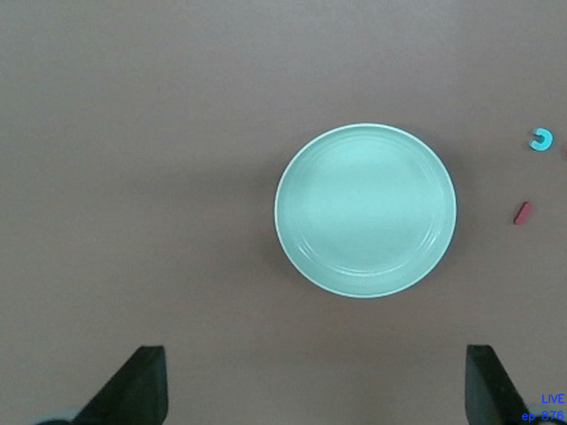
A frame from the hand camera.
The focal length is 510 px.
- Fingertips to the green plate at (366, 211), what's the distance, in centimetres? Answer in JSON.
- {"answer_cm": 41.0}
